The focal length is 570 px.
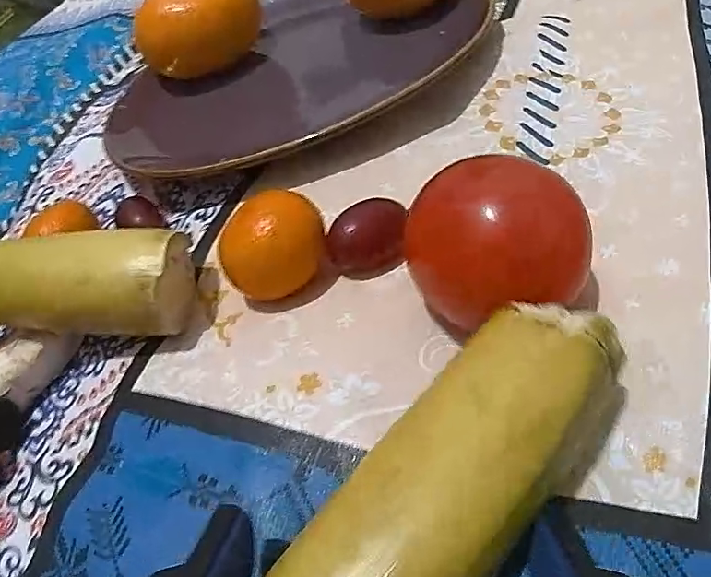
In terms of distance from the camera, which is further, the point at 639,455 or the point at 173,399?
the point at 173,399

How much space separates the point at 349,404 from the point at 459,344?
0.111ft

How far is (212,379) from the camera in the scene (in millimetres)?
160

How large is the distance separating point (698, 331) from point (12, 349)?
0.714 ft

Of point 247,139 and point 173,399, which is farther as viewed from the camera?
point 247,139

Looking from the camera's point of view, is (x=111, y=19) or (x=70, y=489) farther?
(x=111, y=19)

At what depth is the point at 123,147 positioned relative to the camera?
0.809ft

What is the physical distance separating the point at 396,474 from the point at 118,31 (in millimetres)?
445

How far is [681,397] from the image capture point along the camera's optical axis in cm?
12.4

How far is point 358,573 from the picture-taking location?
86 mm

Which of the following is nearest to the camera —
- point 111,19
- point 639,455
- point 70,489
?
point 639,455

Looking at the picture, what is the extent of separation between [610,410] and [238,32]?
246 mm

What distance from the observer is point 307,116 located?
0.233 meters

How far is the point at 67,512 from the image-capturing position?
14.3 cm

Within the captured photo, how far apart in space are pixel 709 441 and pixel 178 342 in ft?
0.505

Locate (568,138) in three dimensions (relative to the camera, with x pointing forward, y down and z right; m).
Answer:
(0.193, -0.057, 0.076)

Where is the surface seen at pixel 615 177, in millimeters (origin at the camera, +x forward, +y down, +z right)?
(175, -40, 86)

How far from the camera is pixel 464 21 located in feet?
0.768

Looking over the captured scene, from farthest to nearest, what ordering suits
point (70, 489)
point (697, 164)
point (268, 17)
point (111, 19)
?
point (111, 19)
point (268, 17)
point (697, 164)
point (70, 489)

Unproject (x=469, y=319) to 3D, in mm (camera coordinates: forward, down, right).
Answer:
(134, 7, 27)

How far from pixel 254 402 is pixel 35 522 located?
8.0 cm

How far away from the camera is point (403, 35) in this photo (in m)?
0.258

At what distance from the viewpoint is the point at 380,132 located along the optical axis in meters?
0.213
